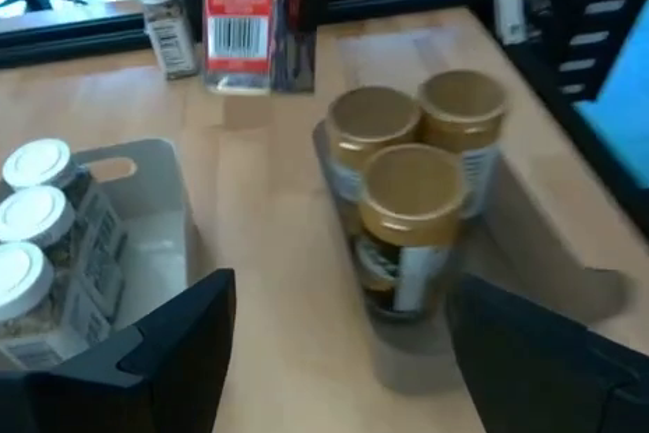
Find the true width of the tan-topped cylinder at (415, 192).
5.2 cm

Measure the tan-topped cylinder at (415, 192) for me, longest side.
10.8 cm

